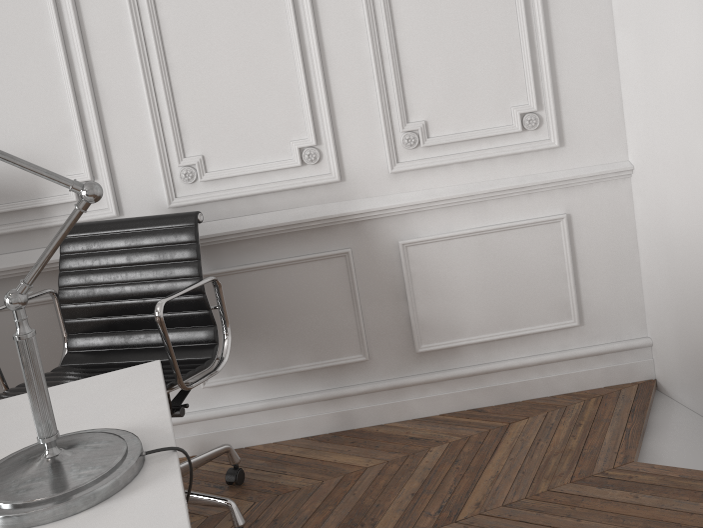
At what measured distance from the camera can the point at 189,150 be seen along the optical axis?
298cm

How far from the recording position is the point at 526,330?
3.13m

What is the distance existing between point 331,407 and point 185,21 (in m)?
1.42

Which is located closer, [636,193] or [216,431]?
[636,193]

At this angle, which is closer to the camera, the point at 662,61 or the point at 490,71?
the point at 662,61

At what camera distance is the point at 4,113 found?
9.70 ft

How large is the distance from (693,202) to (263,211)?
1.41 metres

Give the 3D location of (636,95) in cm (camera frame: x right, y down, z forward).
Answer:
(94, -55, 283)

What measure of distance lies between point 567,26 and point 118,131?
154cm

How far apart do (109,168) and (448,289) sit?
4.01 feet

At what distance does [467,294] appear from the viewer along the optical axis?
310 centimetres

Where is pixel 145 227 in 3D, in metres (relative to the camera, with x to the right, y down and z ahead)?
(-0.62, -0.11, 2.71)

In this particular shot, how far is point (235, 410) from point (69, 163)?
102 cm

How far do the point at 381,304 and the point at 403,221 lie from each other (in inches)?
12.0

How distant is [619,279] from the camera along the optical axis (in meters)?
3.09

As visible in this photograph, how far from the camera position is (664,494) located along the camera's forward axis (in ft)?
8.12

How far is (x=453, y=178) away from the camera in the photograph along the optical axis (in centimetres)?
300

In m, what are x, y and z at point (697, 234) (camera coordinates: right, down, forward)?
(1.08, -0.09, 2.70)

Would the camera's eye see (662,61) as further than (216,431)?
No

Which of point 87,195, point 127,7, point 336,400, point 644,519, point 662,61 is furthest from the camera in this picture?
point 336,400

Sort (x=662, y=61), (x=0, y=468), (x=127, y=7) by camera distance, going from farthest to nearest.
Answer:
(x=127, y=7)
(x=662, y=61)
(x=0, y=468)

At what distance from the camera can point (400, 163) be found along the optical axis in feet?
9.78

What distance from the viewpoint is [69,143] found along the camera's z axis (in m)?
2.98
